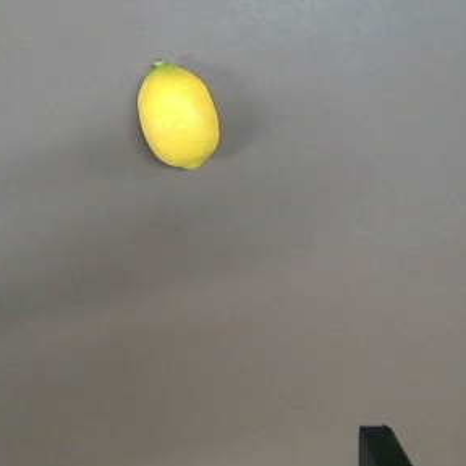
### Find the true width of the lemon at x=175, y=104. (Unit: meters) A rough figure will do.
Just about 0.06 m.

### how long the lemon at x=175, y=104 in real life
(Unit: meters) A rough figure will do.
Around 0.09 m long.

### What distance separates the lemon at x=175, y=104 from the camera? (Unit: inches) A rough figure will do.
Estimated at 19 in.

